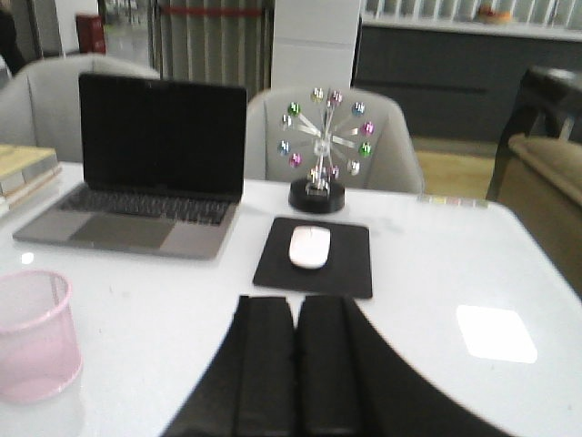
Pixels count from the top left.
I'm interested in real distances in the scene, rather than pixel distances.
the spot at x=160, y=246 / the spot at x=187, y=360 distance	222 millimetres
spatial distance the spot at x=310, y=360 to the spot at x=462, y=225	780 millimetres
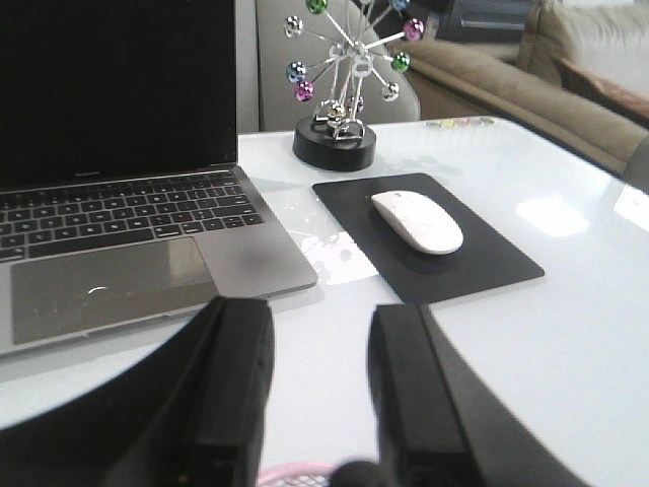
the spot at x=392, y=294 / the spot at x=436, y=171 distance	270 millimetres
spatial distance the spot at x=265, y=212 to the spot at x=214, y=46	174 millimetres
